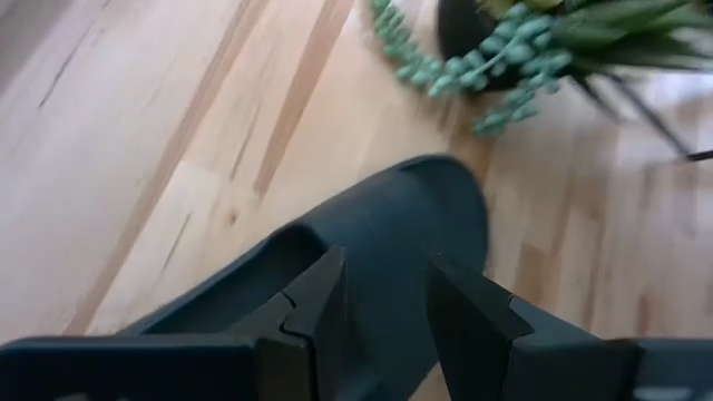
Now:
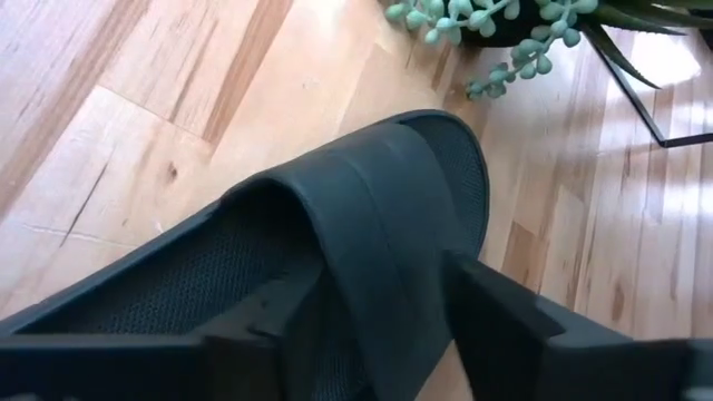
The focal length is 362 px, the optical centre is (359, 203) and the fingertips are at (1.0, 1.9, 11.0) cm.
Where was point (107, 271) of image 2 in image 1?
[195, 291]
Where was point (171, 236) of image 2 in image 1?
[237, 264]
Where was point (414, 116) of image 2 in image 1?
[416, 162]
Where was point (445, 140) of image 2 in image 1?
[444, 181]
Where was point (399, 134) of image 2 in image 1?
[401, 181]
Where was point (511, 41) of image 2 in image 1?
[507, 88]
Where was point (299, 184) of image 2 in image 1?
[322, 229]
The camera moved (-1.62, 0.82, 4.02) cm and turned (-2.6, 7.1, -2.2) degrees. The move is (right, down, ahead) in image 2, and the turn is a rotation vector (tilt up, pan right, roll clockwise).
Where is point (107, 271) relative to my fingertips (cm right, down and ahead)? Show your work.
Match in image 1: (195, 291)
Lens distortion: small
Corrected for the turn = (195, 291) rotated by (2.6, -7.1, 2.2) degrees = (136, 272)
Shift in x = 136 - 107 = 29 px
Pixels from centre = 136 - 359 = -223 px
Depth = (focal length · move right - pixels from centre · move ahead) / shift = (362 · (-1.62) - (-223) · 4.02) / 29 = (-586.44 - (-896.46)) / 29 = 310.02 / 29 = 10.7 cm
Right of the camera = (x - centre x) · depth / focal length = (107 - 359) · 10.7 / 362 = -7.4 cm
Down from the camera = (y - centre y) · depth / focal length = (271 - 203) · 10.7 / 362 = 2.0 cm
From the fingertips = (right, down, depth) - fingertips = (-7.4, 2.0, 10.7) - (1.0, 1.9, 11.0) = (-8.4, 0.1, -0.3) cm
Between the fingers? no
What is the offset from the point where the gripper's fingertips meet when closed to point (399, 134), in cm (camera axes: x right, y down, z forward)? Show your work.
Match in image 1: (401, 181)
Lens distortion: small
Corrected for the turn = (401, 181) rotated by (2.6, -7.1, 2.2) degrees = (357, 165)
Shift in x = 357 - 399 = -42 px
Pixels from centre = 357 - 359 = -2 px
Depth = (focal length · move right - pixels from centre · move ahead) / shift = (362 · (-1.62) - (-2) · 4.02) / (-42) = (-586.44 - (-8.04)) / (-42) = -578.4 / (-42) = 13.8 cm
Right of the camera = (x - centre x) · depth / focal length = (399 - 359) · 13.8 / 362 = 1.5 cm
Down from the camera = (y - centre y) · depth / focal length = (134 - 203) · 13.8 / 362 = -2.6 cm
From the fingertips = (right, down, depth) - fingertips = (1.5, -2.6, 13.8) - (1.0, 1.9, 11.0) = (0.5, -4.5, 2.8) cm
Between the fingers? no
